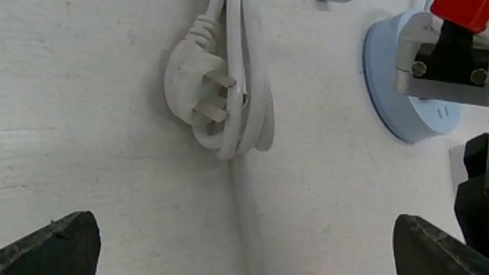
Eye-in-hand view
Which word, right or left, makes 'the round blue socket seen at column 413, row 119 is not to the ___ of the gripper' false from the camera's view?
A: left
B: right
B
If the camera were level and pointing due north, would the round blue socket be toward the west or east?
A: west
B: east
B
